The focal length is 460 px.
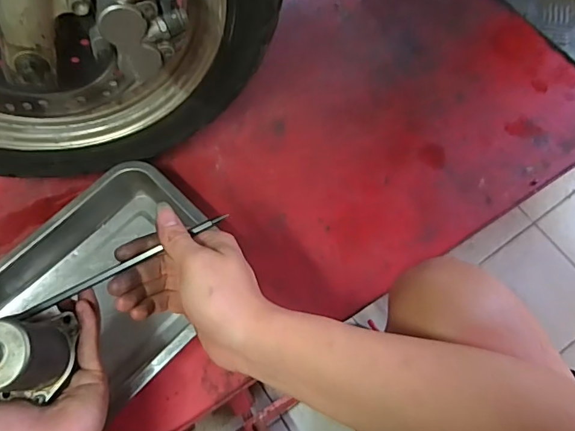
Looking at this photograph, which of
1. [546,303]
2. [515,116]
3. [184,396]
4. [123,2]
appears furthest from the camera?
[546,303]

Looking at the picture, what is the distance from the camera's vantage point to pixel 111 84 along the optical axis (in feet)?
1.436

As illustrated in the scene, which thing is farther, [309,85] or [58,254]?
[309,85]

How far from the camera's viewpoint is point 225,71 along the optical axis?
48.7 centimetres

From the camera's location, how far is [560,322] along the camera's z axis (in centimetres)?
80.8

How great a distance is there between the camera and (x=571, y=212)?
88.6 centimetres

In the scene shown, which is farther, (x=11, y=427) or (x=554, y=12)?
(x=554, y=12)

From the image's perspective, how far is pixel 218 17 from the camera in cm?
43.7

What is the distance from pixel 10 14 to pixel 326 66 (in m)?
0.412

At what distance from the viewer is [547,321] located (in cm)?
80.8

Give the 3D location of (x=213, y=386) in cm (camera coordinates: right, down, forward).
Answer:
(-7.9, 18.0, 49.0)

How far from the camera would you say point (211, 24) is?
44.4 cm

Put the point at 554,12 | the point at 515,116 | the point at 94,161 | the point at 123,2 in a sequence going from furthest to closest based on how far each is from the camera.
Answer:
the point at 554,12 > the point at 515,116 > the point at 94,161 > the point at 123,2

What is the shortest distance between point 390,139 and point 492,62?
18.8cm

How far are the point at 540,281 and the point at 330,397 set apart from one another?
0.667 meters

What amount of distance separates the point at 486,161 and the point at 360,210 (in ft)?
0.562

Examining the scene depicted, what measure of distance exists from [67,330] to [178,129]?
25.4 cm

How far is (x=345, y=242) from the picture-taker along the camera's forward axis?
0.552 meters

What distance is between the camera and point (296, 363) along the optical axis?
0.310 metres

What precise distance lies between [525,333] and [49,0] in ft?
1.398

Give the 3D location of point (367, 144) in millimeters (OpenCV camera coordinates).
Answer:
(104, -91, 601)

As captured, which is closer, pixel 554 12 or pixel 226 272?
pixel 226 272

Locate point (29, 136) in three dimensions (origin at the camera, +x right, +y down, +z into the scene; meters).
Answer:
(-0.275, -0.084, 0.495)
